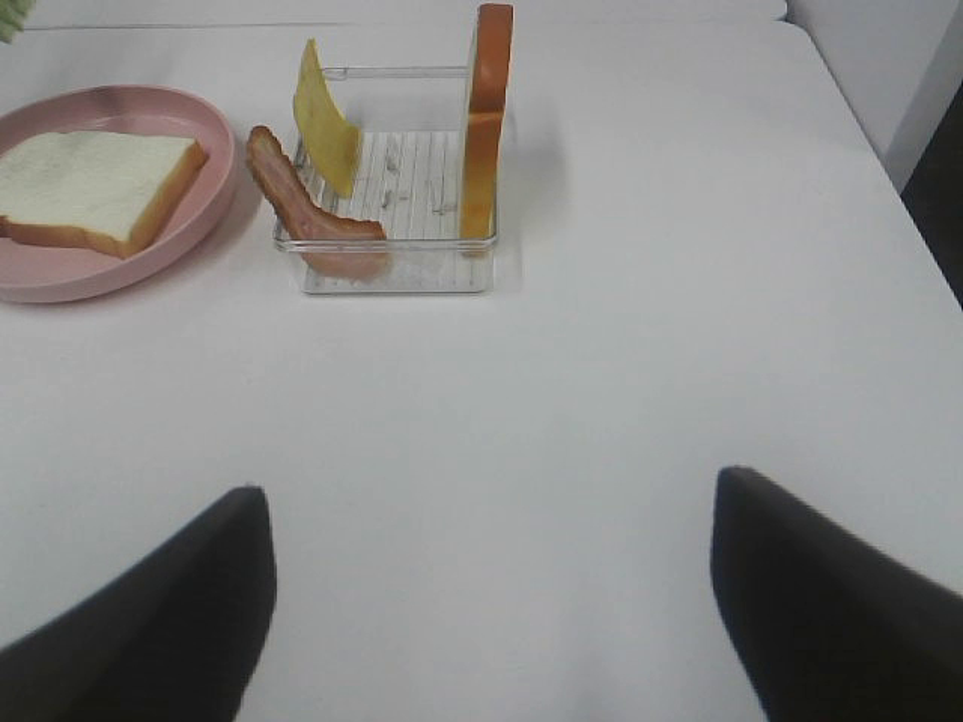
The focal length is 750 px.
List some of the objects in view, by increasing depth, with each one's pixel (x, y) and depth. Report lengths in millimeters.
bread slice: [489, 57]; 418 mm
pink plate: [27, 274]; 482 mm
bread slice: [106, 191]; 500 mm
yellow cheese slice: [331, 142]; 530 mm

